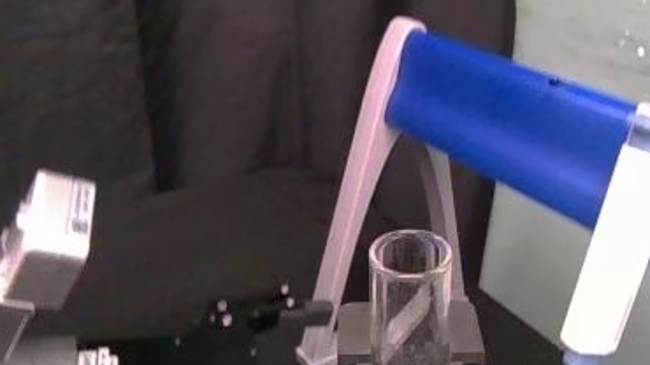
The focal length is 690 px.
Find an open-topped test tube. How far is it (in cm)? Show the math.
Position in the image: (410, 343)
Edges: (372, 350), (449, 349)
Size in pixels = sqrt((449 - 372)^2 + (350 - 349)^2) = 77 px
True size ≈ 1.5 cm
Distance from the camera = focal length * true size / size in pixels = 690 * 1.5 / 77 = 13.4 cm
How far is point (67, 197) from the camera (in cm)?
28.2
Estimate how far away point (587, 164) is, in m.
0.370
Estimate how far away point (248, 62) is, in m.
0.837
